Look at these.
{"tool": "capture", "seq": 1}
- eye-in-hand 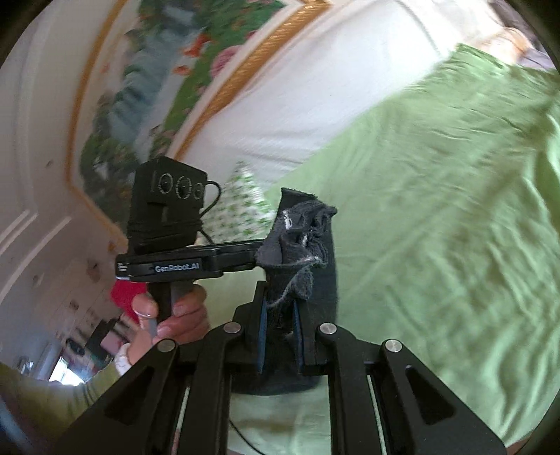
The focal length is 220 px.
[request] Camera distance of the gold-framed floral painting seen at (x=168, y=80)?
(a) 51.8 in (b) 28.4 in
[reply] (b)
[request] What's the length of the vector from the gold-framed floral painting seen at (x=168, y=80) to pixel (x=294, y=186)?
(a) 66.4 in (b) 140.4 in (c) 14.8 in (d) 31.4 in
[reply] (d)
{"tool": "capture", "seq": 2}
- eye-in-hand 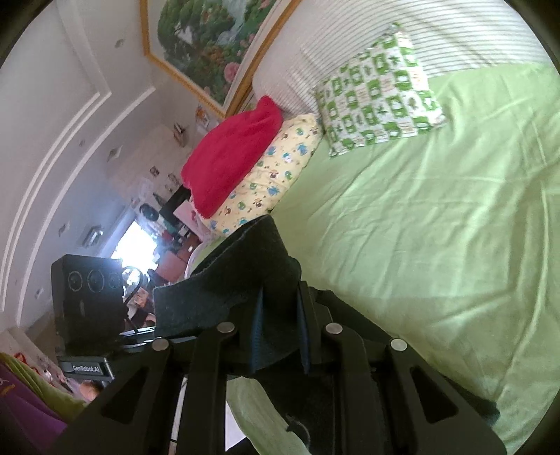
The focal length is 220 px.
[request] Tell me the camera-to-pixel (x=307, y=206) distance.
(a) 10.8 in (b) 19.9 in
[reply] (b)
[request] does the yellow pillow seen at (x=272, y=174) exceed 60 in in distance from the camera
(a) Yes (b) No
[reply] (b)
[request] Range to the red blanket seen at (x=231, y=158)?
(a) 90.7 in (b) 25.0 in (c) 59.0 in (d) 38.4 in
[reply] (b)
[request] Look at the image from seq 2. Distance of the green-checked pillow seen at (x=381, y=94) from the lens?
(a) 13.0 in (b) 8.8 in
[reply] (a)
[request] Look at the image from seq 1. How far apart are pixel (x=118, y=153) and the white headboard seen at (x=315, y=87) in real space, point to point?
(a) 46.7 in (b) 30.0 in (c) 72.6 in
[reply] (a)
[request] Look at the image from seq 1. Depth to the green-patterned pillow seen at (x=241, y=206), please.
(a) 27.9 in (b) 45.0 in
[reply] (a)
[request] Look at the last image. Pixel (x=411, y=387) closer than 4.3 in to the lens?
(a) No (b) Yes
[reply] (b)
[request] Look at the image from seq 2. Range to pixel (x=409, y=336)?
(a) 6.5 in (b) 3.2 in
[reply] (a)
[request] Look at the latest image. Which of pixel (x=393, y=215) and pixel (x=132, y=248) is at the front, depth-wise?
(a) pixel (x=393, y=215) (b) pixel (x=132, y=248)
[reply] (a)
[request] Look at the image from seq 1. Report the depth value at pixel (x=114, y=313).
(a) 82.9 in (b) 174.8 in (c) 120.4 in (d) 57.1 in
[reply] (a)
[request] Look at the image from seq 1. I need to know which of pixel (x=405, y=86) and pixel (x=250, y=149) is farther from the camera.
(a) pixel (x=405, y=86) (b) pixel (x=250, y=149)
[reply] (b)
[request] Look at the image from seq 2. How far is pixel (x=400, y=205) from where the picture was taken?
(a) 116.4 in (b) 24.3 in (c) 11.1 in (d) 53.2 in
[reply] (c)
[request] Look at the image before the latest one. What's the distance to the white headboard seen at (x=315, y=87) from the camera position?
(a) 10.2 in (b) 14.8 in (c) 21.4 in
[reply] (c)
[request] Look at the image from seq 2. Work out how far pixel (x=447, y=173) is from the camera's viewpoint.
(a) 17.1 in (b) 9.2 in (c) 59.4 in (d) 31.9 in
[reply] (b)
